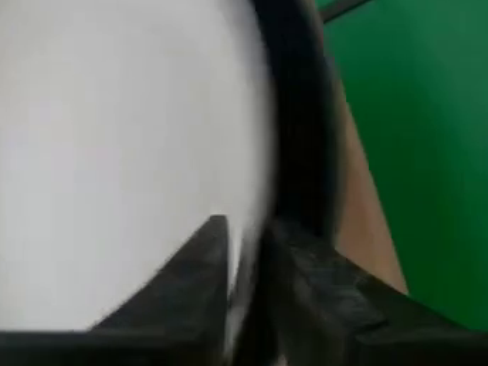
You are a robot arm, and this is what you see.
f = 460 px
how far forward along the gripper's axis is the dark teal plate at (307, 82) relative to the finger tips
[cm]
1.6 cm
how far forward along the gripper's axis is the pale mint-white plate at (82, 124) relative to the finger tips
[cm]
7.4 cm
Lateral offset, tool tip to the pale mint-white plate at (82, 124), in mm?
61 mm to the left
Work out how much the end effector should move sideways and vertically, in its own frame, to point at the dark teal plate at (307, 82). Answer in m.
0.013 m to the right, then 0.034 m up
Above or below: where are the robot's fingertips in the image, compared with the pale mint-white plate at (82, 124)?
below
